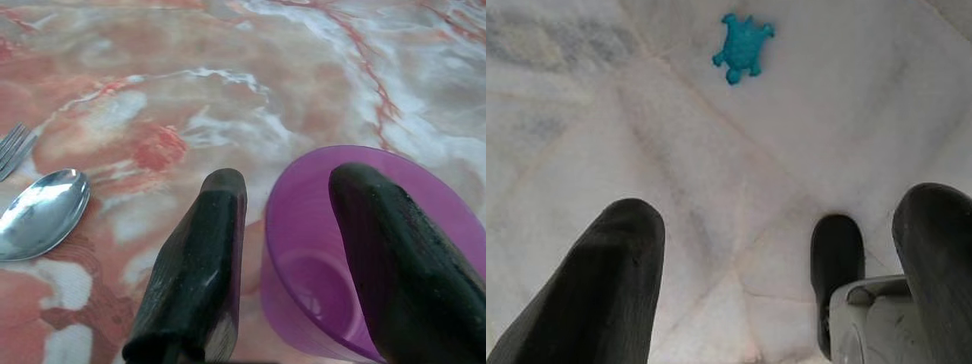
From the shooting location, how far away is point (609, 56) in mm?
671

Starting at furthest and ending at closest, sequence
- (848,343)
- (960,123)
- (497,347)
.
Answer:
(960,123), (848,343), (497,347)

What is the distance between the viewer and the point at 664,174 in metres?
0.66

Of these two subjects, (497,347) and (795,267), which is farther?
(795,267)

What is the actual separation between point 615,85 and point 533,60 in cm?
12.7

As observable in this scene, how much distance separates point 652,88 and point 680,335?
0.34 metres

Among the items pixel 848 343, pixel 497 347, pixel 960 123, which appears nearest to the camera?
pixel 497 347

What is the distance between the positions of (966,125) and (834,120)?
0.17 meters

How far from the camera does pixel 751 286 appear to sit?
2.125 feet

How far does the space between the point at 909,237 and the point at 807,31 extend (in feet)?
1.92

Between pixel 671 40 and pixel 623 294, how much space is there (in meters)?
0.63

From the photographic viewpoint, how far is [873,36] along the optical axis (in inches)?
24.61

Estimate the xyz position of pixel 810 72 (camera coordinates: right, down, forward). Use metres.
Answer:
(0.109, -0.146, 0.634)

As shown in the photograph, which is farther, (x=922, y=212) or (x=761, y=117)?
(x=761, y=117)

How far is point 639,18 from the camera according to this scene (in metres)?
0.66

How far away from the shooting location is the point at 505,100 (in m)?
0.69

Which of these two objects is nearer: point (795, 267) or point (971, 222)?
point (971, 222)

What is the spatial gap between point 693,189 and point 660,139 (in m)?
0.08

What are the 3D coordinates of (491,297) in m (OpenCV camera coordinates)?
(-0.344, 0.168, 0.702)

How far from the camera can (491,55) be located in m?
0.70

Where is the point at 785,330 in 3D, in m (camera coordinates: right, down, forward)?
(0.076, 0.202, 0.641)

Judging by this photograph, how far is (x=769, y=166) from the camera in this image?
64.3 cm

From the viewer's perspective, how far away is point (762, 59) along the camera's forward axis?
25.22 inches
